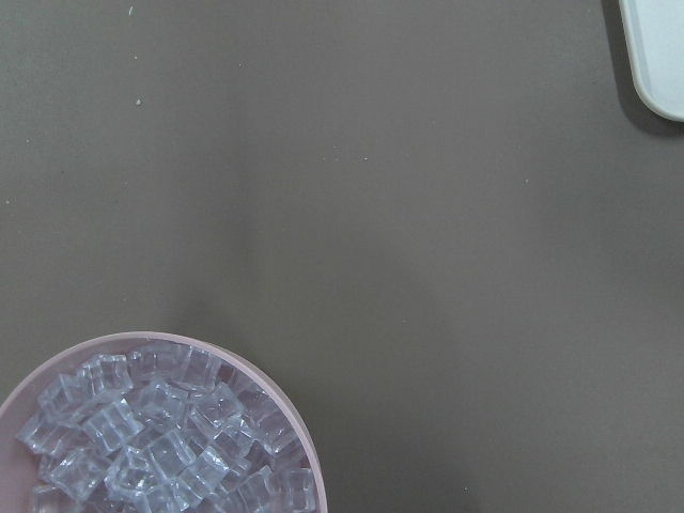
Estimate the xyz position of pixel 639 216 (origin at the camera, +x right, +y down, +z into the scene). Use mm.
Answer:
(203, -29, 339)

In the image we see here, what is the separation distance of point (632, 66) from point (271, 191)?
264 mm

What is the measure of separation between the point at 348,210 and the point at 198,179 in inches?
4.48

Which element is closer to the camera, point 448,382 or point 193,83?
point 448,382

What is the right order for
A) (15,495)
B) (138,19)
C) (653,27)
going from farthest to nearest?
1. (138,19)
2. (653,27)
3. (15,495)

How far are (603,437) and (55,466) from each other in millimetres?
351

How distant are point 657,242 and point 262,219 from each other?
0.899ft

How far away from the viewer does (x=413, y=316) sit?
34.8 cm

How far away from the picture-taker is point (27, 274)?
14.73 inches

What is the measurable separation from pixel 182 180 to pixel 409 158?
0.167 metres

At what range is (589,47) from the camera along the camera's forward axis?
347mm

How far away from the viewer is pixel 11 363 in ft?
1.223

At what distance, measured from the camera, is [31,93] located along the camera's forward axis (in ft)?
1.248

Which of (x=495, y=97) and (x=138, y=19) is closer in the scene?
(x=495, y=97)

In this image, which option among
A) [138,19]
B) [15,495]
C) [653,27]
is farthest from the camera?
[138,19]

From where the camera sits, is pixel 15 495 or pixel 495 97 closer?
pixel 15 495

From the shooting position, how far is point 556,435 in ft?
1.105

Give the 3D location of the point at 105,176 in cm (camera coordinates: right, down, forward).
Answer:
(-17.8, -6.2, 37.2)

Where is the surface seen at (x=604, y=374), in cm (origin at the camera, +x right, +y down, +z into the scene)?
(17.7, 7.8, 33.6)

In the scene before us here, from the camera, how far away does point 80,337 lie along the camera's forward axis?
369mm

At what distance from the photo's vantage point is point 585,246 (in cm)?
34.1

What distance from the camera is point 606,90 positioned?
0.344 meters

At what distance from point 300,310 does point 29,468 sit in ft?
0.630
